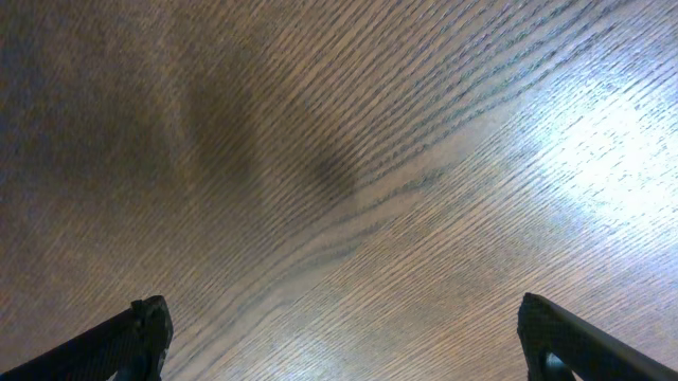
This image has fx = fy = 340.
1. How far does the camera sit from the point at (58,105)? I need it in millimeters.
approx. 140 mm
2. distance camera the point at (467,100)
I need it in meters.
approx. 0.133 m
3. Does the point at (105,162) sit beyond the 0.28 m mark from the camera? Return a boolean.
false
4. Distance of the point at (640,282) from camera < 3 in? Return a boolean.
false
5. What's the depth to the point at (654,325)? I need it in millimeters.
approx. 172 mm
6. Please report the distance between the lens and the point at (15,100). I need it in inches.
approx. 5.5 in
